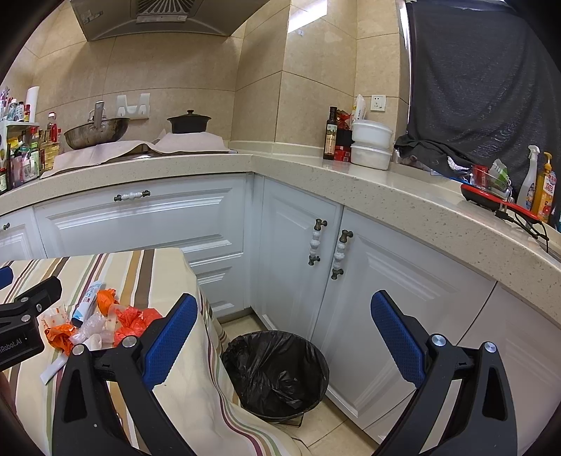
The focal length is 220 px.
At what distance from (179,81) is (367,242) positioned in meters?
1.194

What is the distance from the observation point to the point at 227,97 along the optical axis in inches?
40.71

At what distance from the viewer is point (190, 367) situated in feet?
0.728

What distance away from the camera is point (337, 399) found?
52.7 cm

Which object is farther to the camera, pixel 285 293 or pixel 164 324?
pixel 285 293

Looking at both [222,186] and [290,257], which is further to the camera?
[222,186]

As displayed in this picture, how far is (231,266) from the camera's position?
840mm

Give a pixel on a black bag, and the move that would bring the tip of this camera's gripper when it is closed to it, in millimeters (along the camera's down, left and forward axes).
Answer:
(277,372), offset (355, 19, 400)

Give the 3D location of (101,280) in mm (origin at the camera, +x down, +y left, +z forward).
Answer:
(95, 390, 332)

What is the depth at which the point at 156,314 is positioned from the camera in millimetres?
262

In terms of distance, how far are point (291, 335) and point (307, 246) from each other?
258 mm

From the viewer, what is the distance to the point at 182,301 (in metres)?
0.102

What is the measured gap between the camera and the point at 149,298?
0.323 m

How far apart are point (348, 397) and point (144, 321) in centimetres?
59.8

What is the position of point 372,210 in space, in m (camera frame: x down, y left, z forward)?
(-0.043, -0.155, 0.349)

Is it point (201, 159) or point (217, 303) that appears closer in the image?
point (201, 159)

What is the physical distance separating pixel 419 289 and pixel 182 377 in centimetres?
39.0

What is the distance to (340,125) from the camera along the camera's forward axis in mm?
815
